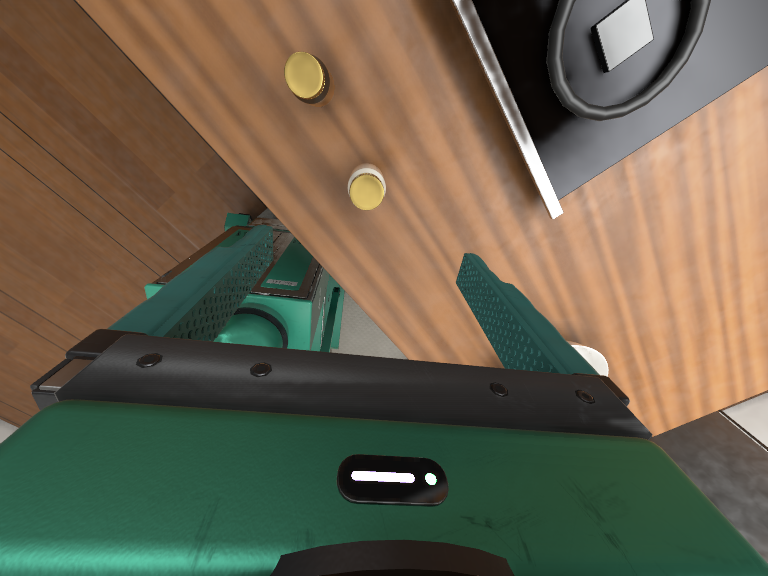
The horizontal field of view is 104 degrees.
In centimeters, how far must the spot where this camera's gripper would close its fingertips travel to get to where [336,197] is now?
33.3

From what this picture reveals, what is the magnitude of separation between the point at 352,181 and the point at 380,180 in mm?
38

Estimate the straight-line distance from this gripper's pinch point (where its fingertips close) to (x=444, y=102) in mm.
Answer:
364

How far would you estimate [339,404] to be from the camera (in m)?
0.06

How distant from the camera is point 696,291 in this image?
0.63m

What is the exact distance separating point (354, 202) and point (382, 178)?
0.06 meters

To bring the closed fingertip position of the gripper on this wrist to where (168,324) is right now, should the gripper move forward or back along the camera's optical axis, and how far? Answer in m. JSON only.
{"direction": "back", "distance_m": 0.112}

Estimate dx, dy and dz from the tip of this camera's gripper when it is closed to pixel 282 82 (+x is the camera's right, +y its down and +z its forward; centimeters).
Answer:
(-13.4, -27.0, 21.9)

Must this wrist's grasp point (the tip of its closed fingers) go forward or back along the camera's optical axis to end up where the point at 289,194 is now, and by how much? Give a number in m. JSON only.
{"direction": "forward", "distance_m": 0.292}

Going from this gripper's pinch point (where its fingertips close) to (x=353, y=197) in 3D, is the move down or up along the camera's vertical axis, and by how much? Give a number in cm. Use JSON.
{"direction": "up", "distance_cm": 10.1}

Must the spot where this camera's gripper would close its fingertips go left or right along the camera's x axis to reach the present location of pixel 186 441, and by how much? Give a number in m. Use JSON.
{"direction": "left", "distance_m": 0.024}

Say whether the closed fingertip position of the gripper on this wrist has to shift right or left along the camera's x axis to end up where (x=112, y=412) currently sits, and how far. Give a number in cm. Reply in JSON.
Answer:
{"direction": "left", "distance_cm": 3.9}

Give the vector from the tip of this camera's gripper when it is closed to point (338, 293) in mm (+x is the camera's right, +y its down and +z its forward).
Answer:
(-191, 46, 1116)

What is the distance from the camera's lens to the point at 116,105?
120.6 centimetres

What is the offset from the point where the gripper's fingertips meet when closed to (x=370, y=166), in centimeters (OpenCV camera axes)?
(-1.0, -15.8, 23.8)

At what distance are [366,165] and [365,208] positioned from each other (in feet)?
0.27

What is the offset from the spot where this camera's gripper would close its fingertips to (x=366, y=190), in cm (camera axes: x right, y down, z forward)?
(-1.4, -11.0, 19.8)

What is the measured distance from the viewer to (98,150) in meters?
1.28

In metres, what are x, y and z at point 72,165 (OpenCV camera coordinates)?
(-1.349, -0.531, 1.300)

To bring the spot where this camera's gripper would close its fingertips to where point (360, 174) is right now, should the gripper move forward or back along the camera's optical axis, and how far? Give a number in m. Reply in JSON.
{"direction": "forward", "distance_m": 0.197}
